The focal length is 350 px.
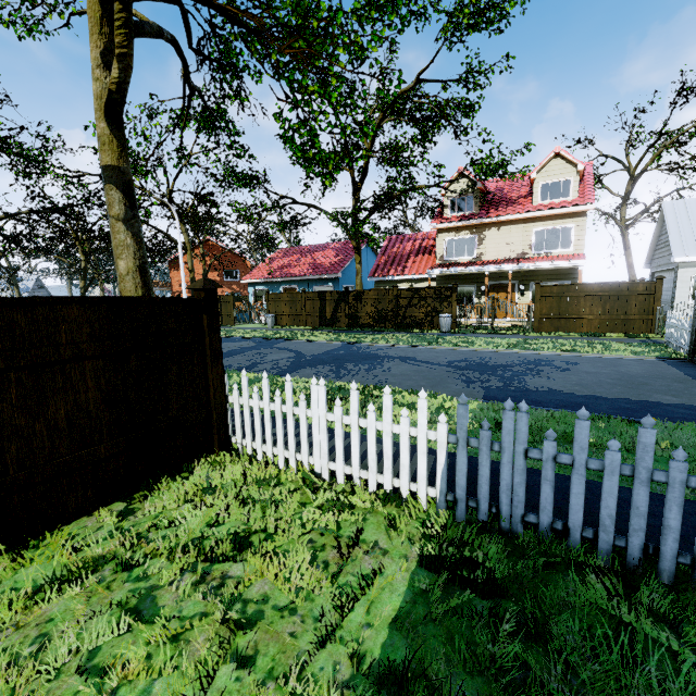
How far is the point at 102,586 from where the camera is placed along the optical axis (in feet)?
8.27

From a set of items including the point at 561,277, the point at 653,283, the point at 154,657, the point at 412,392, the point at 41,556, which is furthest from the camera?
the point at 561,277

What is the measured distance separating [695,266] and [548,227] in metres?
6.79

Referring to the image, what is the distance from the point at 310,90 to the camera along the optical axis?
12.3m

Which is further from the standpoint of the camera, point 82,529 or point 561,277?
point 561,277

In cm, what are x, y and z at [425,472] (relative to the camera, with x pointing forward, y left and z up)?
(336, -75, -120)

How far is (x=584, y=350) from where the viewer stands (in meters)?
12.4

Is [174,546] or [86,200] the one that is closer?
[174,546]

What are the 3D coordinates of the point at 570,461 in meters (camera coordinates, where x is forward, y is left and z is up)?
(2.73, -1.75, -0.89)

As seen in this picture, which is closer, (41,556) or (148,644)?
(148,644)

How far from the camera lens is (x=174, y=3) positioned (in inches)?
420

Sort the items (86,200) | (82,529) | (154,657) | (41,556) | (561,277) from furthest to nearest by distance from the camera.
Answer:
(86,200), (561,277), (82,529), (41,556), (154,657)

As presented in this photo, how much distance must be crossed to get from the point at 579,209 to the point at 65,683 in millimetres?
23028

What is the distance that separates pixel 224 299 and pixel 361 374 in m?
20.9

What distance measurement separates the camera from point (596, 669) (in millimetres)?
1870

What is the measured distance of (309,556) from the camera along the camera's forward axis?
268cm

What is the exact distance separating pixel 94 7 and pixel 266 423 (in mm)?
12608

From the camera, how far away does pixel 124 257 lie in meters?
10.0

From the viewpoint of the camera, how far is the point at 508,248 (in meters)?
20.5

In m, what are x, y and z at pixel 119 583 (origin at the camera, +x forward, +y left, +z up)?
(2.55, 1.68, -1.72)

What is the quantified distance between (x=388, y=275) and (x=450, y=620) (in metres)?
24.0

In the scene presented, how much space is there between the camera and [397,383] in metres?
8.92

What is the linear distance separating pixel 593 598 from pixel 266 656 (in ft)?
7.05
